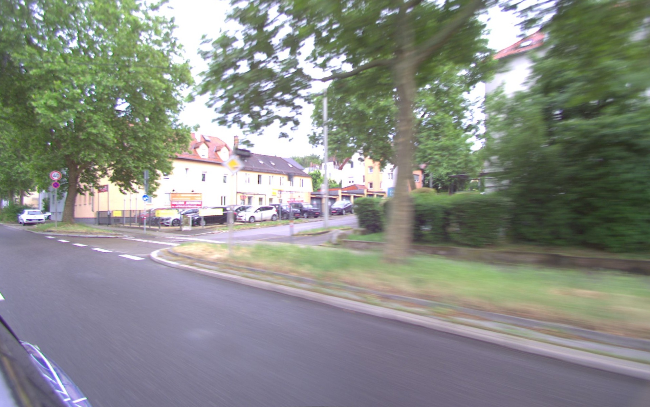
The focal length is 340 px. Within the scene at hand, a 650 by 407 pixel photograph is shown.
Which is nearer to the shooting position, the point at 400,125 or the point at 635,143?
the point at 400,125

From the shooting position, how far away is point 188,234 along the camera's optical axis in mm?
23180

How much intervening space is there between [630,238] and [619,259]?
2.26ft

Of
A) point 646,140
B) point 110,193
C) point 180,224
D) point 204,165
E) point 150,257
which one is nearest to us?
point 646,140

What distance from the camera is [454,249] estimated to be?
10745 mm

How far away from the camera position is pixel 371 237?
14.1 m

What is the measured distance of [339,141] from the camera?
2394 cm

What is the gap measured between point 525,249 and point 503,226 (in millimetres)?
854

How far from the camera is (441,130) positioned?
22581mm

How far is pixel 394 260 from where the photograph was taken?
34.7 ft

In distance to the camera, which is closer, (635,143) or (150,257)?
(635,143)

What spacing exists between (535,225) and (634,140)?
3005 millimetres

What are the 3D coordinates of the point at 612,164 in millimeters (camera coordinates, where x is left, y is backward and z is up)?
(-7369, -8493, 930)

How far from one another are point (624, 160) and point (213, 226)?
1037 inches

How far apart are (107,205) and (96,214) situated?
4.67ft

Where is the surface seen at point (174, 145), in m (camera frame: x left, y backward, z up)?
(12.08, -28.14, 4.62)

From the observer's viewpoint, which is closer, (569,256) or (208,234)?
(569,256)

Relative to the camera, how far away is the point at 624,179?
8185 millimetres

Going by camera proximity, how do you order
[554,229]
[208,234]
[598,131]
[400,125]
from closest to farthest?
[400,125] < [598,131] < [554,229] < [208,234]

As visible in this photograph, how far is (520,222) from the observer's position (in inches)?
411

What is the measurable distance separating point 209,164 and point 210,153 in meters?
2.18

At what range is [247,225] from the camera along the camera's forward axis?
95.0 ft

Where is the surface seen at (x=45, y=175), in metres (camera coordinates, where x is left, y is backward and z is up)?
(18.65, -22.91, 1.76)
